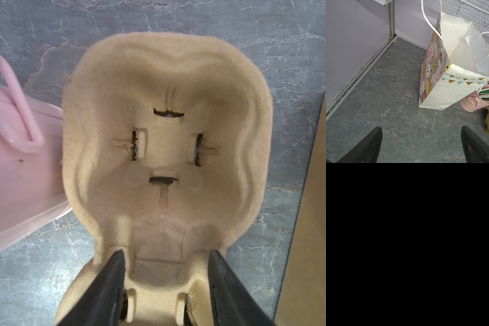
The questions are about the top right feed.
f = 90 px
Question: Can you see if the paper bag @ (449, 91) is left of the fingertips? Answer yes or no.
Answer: no

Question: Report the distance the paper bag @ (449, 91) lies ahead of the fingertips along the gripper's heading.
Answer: about 0.167 metres

